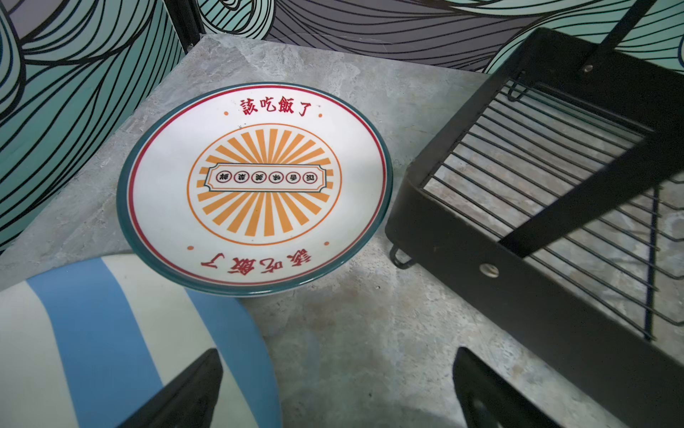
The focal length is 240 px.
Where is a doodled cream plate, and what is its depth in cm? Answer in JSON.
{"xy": [255, 182], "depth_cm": 20.0}
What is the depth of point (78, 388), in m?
0.125
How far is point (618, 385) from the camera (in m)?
0.105
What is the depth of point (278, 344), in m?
0.144
